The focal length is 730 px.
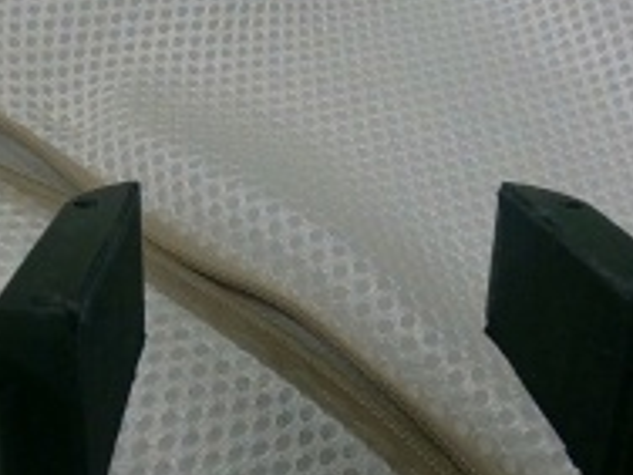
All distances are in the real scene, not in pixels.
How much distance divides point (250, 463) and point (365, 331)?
3.1 cm

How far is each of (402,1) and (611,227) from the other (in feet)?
0.388

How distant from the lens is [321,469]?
0.128 m

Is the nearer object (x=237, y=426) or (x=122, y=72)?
(x=237, y=426)

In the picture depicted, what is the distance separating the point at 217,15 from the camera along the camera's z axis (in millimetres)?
179

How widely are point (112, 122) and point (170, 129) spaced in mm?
14

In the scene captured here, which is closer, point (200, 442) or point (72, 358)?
point (72, 358)

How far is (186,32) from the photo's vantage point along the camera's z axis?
0.577 feet

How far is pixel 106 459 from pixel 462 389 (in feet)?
0.232

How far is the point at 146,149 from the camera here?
15.4cm

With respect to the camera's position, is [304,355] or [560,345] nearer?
[560,345]

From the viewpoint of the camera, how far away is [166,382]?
0.131 metres

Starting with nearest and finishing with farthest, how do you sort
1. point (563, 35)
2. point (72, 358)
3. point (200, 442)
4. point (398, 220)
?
point (72, 358), point (200, 442), point (398, 220), point (563, 35)

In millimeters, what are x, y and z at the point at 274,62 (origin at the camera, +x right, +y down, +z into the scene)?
(-11, -43, 177)

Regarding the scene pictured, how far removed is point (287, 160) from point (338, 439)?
0.061 meters

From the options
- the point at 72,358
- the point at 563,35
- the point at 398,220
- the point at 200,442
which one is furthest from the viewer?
the point at 563,35

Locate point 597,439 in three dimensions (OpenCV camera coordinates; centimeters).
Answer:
(3.0, 2.1, 8.2)

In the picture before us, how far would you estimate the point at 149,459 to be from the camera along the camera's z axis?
12.4 cm

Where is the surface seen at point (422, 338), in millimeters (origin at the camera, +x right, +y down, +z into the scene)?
(19, 18, 135)

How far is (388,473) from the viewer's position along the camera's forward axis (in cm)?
12.9

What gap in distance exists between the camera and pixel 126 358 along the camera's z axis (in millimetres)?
88

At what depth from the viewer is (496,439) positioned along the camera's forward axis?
0.125m
